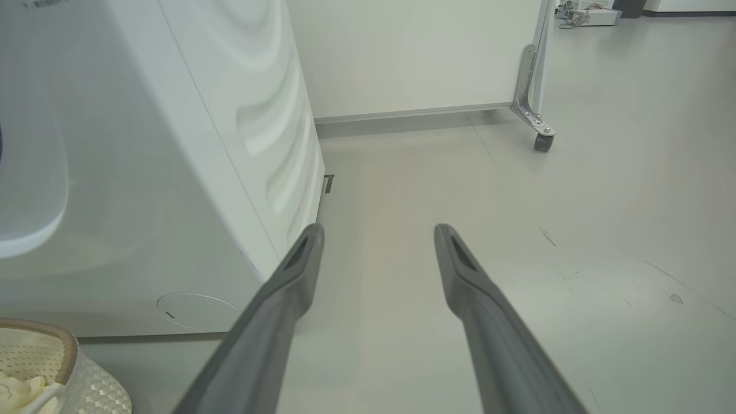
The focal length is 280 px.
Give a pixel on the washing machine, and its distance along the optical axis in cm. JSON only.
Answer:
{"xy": [172, 144], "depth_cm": 21.7}

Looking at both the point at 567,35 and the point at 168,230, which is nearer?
the point at 168,230

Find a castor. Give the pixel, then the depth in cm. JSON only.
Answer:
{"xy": [543, 141], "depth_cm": 76.5}

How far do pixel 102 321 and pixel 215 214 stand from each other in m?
0.322

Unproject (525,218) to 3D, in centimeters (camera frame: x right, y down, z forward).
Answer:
(33.8, -2.3, 59.6)

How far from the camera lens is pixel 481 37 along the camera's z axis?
75.6 cm

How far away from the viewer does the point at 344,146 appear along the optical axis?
3.132 ft

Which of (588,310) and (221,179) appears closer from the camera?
(221,179)

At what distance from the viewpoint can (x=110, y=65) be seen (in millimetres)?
178

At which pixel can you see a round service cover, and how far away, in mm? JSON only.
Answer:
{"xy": [199, 311], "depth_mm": 388}

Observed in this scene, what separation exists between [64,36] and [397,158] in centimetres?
74.8

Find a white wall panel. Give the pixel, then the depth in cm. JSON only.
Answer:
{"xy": [414, 57], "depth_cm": 78.8}

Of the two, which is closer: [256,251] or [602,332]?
[256,251]

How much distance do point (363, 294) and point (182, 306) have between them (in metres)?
0.273

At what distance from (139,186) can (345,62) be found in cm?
71.8

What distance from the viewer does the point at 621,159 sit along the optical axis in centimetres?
71.6

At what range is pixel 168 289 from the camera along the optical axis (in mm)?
349

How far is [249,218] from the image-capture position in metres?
0.320

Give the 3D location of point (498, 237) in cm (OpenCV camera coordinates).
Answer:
(26.5, 1.7, 56.2)

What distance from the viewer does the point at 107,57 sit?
17.5cm

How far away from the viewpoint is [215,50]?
0.902 ft
